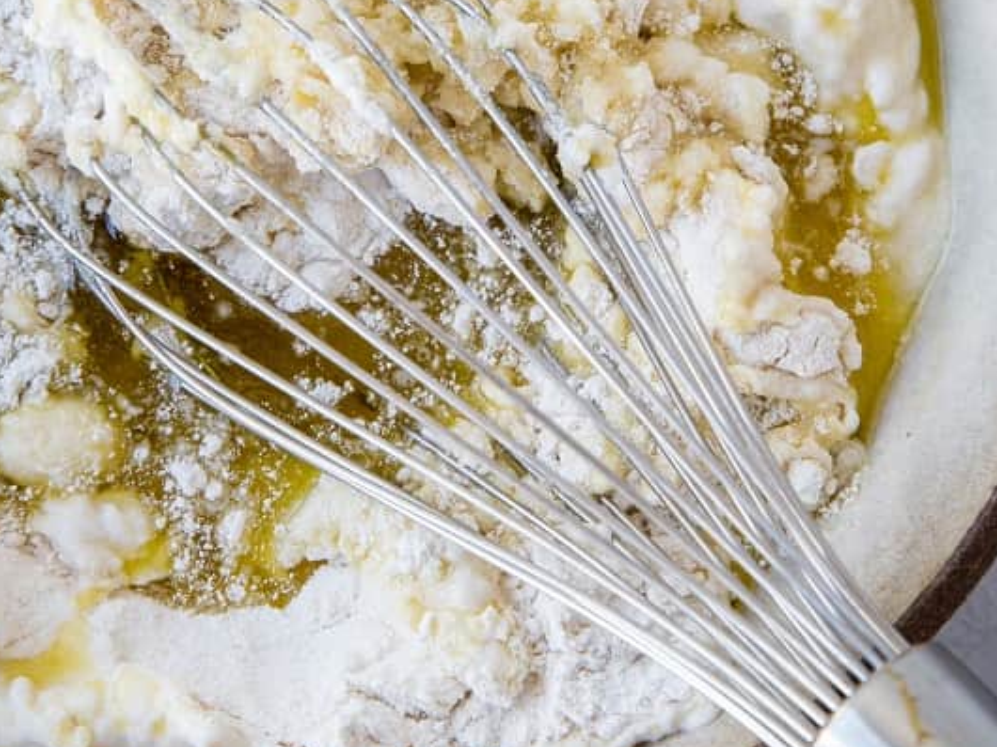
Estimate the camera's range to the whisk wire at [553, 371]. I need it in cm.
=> 41.1 centimetres
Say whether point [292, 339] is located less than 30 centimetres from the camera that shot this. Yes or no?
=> no
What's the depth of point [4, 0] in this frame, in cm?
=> 44.3 centimetres
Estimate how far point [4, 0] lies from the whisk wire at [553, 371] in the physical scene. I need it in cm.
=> 9.9 centimetres
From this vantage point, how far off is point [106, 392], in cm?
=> 44.6 centimetres
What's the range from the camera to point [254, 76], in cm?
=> 42.1 centimetres
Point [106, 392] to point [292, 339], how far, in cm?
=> 2.8 centimetres
